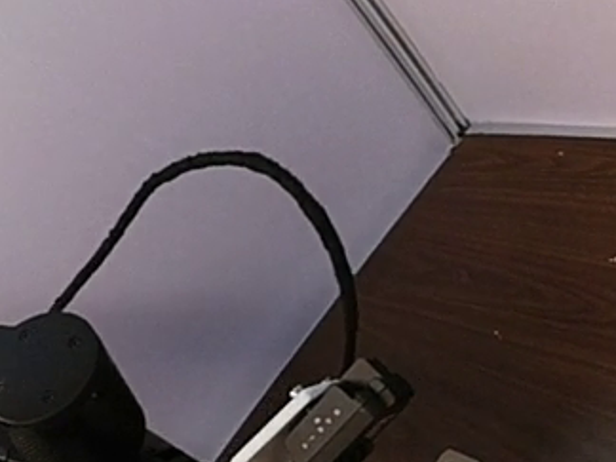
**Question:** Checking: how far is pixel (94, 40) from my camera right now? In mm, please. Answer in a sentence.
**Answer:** Pixel (94, 40) sits 727 mm from the camera.

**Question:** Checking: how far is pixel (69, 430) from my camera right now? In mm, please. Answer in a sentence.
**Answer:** Pixel (69, 430) sits 238 mm from the camera.

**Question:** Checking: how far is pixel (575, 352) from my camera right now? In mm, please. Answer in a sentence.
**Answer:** Pixel (575, 352) sits 540 mm from the camera.

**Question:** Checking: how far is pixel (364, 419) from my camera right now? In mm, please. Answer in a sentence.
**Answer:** Pixel (364, 419) sits 233 mm from the camera.

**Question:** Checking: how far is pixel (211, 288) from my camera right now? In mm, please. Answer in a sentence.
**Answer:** Pixel (211, 288) sits 833 mm from the camera.

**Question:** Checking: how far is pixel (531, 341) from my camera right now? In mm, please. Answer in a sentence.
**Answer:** Pixel (531, 341) sits 585 mm from the camera.

